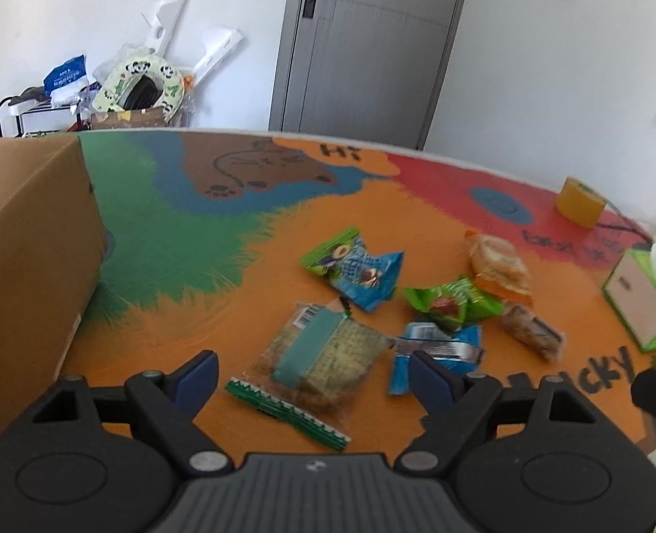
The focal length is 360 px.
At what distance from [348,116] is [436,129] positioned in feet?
1.559

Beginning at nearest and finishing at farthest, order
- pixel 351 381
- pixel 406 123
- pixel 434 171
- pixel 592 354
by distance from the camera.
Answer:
pixel 351 381 < pixel 592 354 < pixel 434 171 < pixel 406 123

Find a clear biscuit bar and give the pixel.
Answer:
(531, 329)

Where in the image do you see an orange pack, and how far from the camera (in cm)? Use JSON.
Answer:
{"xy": [498, 261], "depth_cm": 24.2}

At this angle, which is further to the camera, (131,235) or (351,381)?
(131,235)

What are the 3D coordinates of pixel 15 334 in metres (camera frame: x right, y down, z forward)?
(-0.127, 0.028, 0.104)

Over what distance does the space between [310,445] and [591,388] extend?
0.707ft

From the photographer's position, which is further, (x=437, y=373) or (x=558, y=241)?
(x=558, y=241)

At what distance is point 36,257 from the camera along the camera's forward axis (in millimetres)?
118

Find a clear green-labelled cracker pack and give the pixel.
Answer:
[323, 358]

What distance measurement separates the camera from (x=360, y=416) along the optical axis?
17.2 centimetres

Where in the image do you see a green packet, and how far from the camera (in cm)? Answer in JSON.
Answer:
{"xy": [452, 305], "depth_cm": 21.8}

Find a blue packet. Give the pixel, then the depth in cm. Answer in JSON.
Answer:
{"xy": [367, 276], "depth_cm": 23.1}

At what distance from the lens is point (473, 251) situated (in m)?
0.291

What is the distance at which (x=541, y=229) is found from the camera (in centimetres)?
39.4

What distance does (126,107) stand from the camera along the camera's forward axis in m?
1.306

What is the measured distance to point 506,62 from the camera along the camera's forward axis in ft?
3.759

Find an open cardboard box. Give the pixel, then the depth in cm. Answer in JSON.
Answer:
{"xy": [14, 261], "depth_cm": 10.3}

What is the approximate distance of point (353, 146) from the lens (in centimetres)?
46.6

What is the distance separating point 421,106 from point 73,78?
1.882 metres

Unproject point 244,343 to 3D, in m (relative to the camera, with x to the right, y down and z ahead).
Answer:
(-0.046, 0.043, 0.194)

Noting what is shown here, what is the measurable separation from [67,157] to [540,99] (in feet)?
4.300

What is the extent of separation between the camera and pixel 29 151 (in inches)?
5.53
